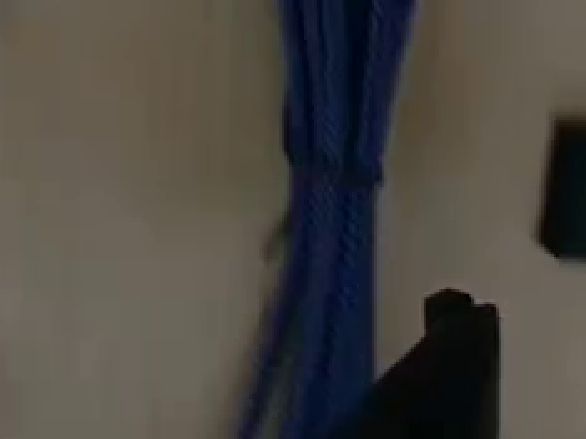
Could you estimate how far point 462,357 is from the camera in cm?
8.2

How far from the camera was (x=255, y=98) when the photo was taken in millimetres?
140

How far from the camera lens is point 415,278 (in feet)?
0.517

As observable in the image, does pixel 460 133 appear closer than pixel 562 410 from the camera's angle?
Yes

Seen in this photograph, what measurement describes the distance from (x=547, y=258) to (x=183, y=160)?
0.074 meters

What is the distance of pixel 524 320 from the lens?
0.544 feet

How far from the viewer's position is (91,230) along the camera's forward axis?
145mm

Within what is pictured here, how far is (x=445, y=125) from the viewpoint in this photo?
0.147 m

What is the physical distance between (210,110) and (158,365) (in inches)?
1.93

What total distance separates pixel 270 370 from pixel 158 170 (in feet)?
0.144

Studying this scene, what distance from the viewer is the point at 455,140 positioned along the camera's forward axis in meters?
0.148

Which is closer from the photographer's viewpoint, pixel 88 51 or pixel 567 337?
pixel 88 51

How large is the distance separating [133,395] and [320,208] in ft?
0.164

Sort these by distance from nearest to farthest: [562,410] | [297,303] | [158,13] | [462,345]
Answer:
[462,345], [158,13], [297,303], [562,410]

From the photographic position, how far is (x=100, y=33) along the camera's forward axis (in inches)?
5.23

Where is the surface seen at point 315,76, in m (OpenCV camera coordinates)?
(0.004, -0.023, 0.133)

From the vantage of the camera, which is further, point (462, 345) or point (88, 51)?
point (88, 51)

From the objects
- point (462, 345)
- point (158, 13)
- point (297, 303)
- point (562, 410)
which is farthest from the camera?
point (562, 410)

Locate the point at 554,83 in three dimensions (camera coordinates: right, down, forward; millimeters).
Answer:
(49, -26, 146)

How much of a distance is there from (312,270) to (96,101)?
0.046 meters

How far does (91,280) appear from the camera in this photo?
14.9 centimetres

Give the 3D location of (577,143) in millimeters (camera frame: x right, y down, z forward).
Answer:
(54, -14, 146)

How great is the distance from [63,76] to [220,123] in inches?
0.96
